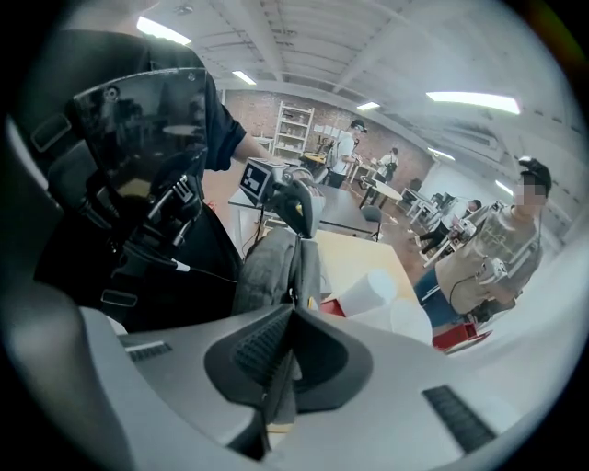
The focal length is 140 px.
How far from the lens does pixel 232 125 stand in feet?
0.969

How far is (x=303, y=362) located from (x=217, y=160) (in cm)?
43.0

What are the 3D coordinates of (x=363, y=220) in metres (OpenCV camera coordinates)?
(0.691, -0.132, 1.258)

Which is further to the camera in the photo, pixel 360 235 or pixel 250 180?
pixel 360 235

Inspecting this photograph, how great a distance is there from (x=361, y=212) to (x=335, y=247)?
730 mm

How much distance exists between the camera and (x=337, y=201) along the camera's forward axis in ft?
4.734

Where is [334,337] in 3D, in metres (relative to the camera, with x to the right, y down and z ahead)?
(0.022, 0.055, 0.062)

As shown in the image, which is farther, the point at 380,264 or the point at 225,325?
the point at 380,264

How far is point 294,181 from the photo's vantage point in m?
0.261

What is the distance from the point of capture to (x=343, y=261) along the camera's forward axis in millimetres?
816

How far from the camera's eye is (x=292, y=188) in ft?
0.872

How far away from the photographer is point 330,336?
0.209ft

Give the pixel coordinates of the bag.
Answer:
(271, 268)

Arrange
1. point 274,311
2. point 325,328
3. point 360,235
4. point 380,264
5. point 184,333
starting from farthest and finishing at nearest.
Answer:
point 360,235 > point 380,264 > point 274,311 > point 325,328 > point 184,333

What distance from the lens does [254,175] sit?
266mm

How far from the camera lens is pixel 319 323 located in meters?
0.077

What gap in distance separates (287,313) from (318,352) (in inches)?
1.43

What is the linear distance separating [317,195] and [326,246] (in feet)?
2.146
